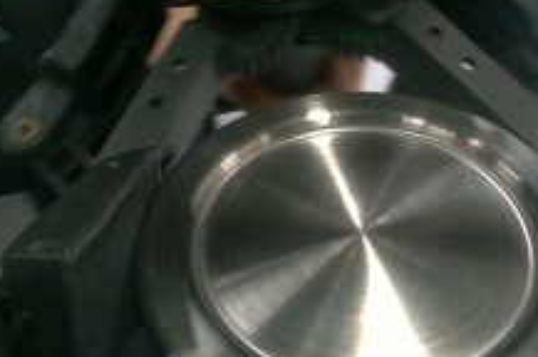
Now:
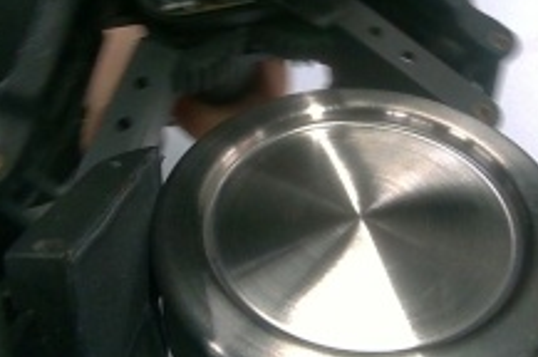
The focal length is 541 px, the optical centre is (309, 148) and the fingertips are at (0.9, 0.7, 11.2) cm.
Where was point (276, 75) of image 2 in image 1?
[346, 68]
